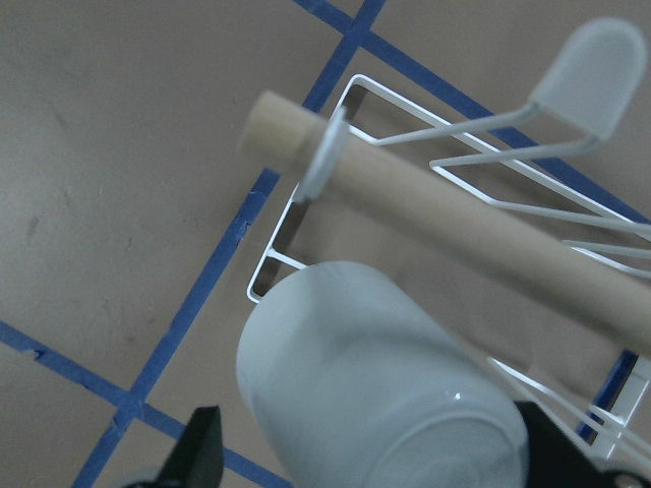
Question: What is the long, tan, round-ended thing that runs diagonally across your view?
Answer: It looks like a wooden dowel.

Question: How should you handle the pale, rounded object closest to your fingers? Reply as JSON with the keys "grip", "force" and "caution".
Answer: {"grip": "close the fingers on opposite sides of its body", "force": "gentle but firm enough to stop it slipping", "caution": "move slowly so it does not knock against the things around it"}

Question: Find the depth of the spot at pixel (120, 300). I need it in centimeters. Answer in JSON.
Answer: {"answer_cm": 25.8}

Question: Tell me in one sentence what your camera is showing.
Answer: A pale, rounded cup-like object is near my dark gripper fingers, above a white wire rack with a wooden rod, on a brown surface marked with lines of blue tape.

